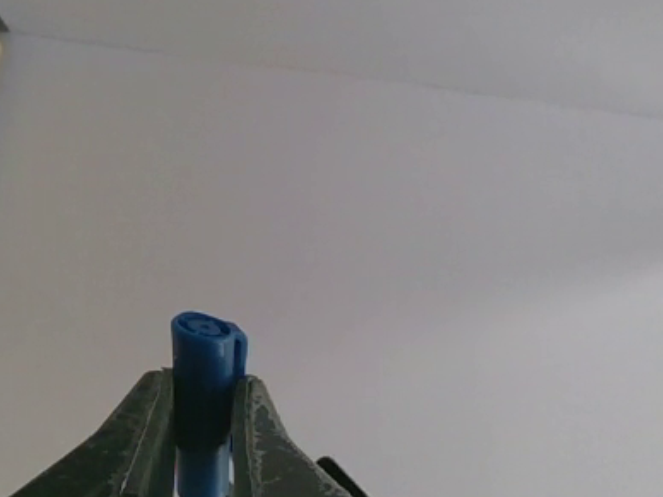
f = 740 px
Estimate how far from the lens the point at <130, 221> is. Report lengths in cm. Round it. About 82 centimeters from the camera.
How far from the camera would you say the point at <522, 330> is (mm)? Around 846 millimeters.
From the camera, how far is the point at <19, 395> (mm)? About 749 millimeters from the camera.
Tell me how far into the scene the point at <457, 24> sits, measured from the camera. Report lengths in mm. Somewhere near 785 millimeters.
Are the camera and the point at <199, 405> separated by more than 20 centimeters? Nope
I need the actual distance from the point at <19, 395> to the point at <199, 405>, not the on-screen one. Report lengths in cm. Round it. They're about 70 centimeters apart.
